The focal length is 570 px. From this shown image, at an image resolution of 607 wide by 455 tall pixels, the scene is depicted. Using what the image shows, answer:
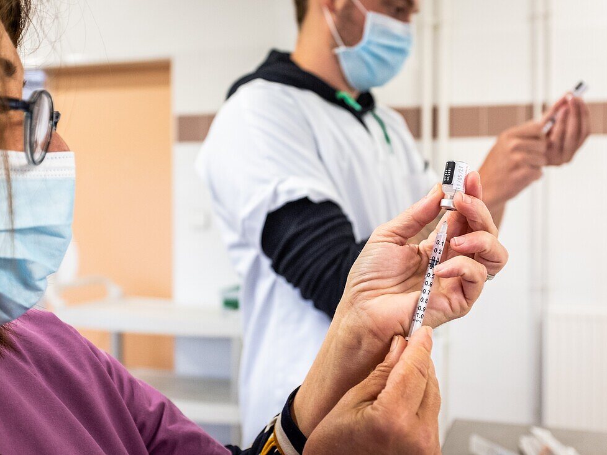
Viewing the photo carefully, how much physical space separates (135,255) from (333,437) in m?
2.46

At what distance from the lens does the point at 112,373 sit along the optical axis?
70 centimetres

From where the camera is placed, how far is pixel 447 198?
1.60ft

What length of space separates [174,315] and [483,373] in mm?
1267

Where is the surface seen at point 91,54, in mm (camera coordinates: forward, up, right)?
(2717, 816, -999)

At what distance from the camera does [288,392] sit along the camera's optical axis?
3.17ft

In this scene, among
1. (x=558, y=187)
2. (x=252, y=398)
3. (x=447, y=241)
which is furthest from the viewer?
(x=558, y=187)

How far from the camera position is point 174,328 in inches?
86.0

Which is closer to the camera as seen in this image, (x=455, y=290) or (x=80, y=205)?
(x=455, y=290)

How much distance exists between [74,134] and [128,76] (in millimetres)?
398

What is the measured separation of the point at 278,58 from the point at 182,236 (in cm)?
162

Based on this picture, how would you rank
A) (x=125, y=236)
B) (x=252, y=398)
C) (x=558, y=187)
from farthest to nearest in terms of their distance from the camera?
(x=125, y=236)
(x=558, y=187)
(x=252, y=398)

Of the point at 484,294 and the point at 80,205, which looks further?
the point at 80,205

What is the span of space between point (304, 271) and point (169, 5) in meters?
2.11

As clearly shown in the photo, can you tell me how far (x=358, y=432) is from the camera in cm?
45

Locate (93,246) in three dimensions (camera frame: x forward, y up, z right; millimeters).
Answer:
(2844, -95, -1034)

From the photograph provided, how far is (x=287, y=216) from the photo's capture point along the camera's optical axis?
0.87 metres

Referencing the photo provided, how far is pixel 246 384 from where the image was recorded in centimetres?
105

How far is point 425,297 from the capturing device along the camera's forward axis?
53 cm

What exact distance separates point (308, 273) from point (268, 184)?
0.16 m

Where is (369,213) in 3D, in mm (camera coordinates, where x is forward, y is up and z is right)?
(1025, 26, 119)

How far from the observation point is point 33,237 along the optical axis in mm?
519
